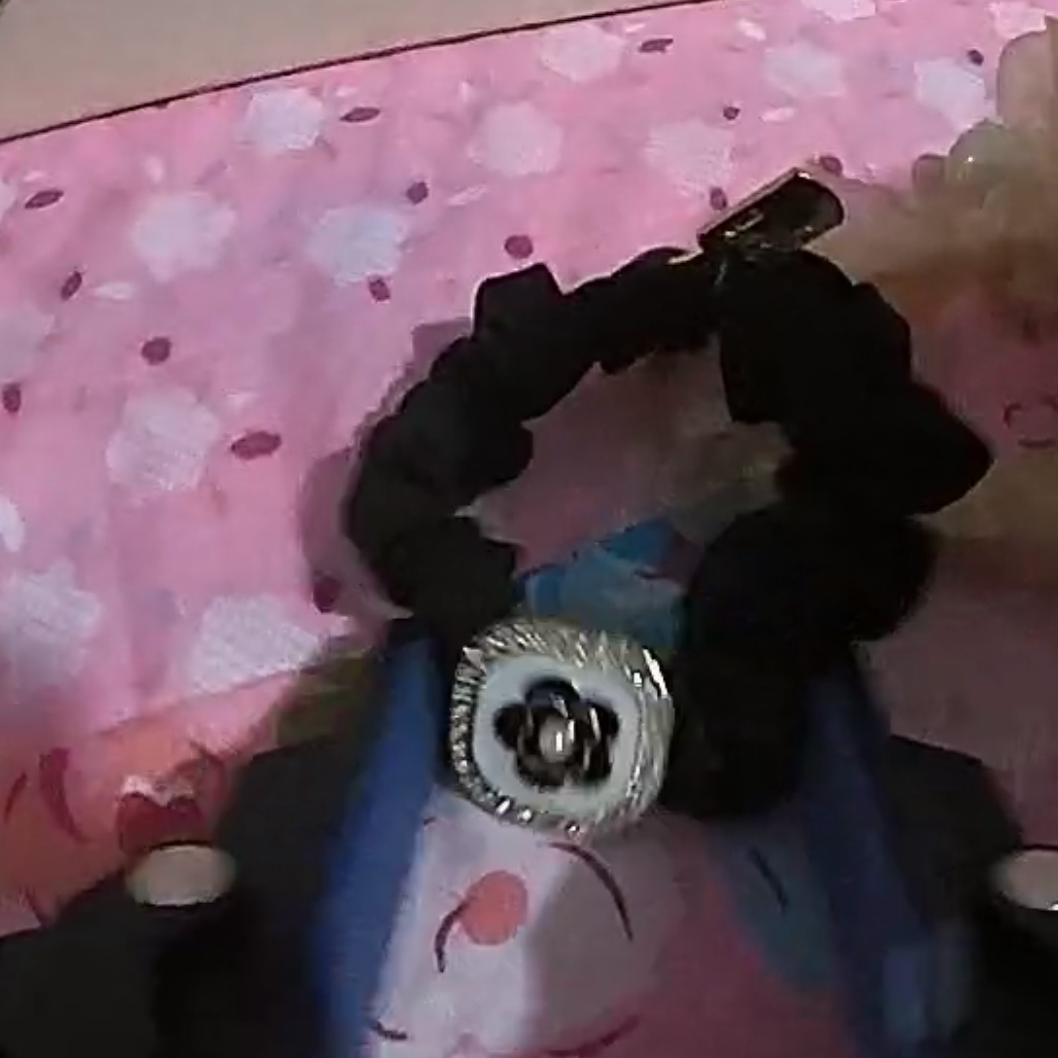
**Ignore everything else; how wide is the round silver charm @ <563, 714>? Give it in cm.**
roughly 2.1 cm

**Roughly how far is the round silver charm @ <563, 714> from the black scrunchie @ <831, 564> in the actual scene? Give it in cm.**
roughly 3.0 cm

**Please report the distance between the lens and the black scrunchie @ <831, 564>. Give it in cm.**
roughly 11.6 cm

**What's the camera's distance to the round silver charm @ <563, 714>? Give it in cm.**
roughly 11.1 cm

